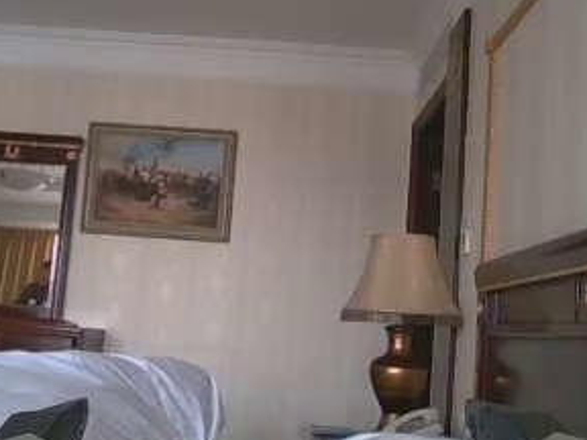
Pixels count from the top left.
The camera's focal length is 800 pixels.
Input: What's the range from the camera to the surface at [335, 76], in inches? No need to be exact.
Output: From where the picture was taken, the surface at [335, 76] is about 171 inches away.
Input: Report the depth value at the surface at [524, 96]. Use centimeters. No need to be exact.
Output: Seen from the camera, the surface at [524, 96] lies at a depth of 240 centimeters.
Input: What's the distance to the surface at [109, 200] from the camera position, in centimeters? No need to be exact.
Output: In camera coordinates, the surface at [109, 200] has a depth of 420 centimeters.
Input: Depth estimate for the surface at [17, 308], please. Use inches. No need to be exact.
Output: Measured from the camera, the surface at [17, 308] is 161 inches away.
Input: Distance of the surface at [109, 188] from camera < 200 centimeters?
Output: no
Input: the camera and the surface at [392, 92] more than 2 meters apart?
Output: yes
